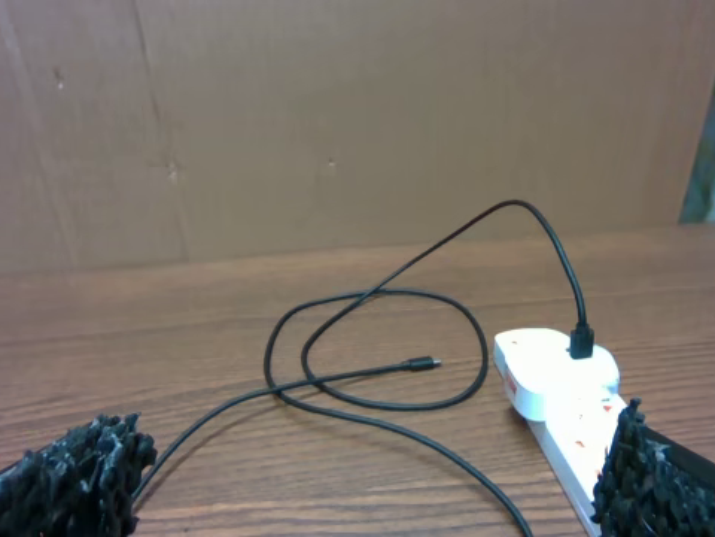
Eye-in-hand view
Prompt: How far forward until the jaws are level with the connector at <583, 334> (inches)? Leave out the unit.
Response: 7.5

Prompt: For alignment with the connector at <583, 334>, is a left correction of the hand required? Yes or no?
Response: no

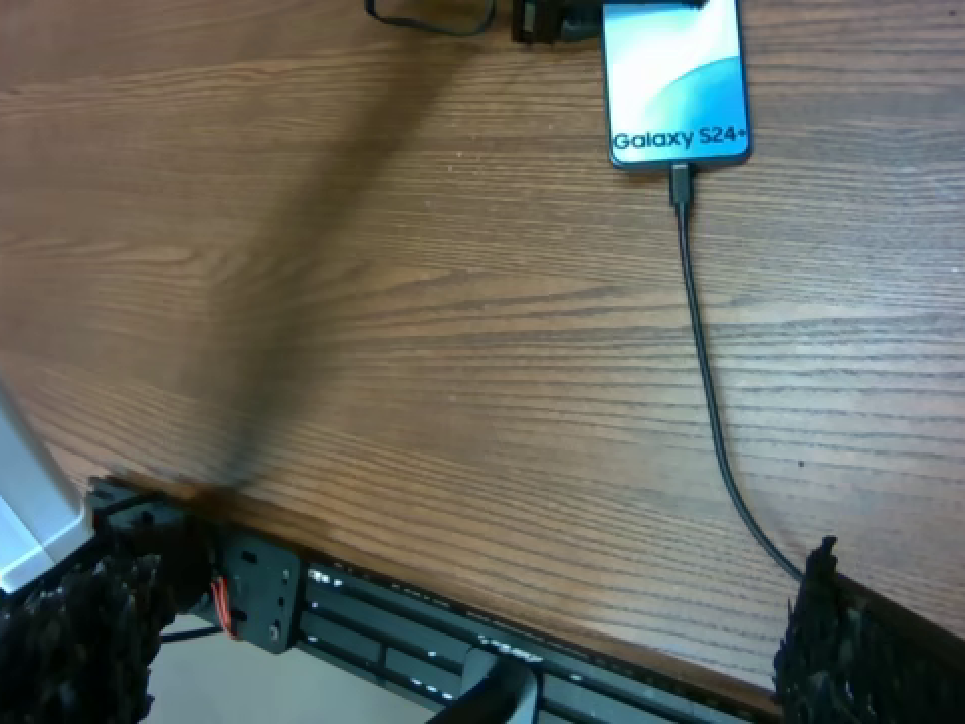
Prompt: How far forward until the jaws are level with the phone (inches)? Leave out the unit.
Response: 12.9

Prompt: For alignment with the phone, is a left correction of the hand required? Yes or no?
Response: no

